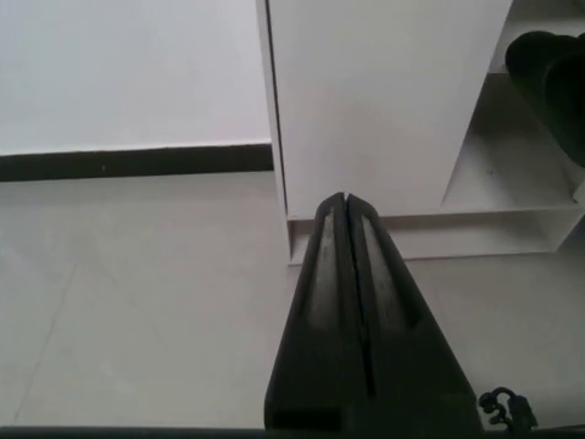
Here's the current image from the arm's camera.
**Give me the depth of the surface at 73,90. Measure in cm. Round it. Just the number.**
64

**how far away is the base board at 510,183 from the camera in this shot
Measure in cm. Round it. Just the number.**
55

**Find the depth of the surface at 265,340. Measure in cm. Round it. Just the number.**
56

